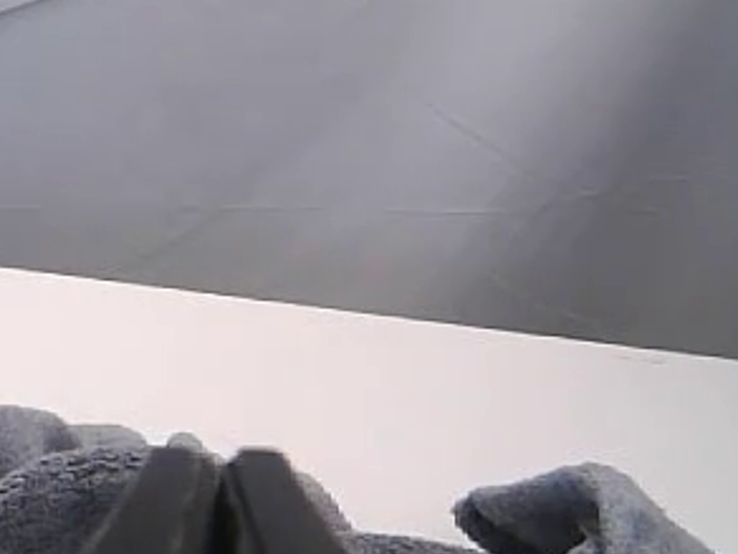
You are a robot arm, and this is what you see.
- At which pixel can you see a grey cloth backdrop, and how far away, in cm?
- [532, 31], 105.6 centimeters
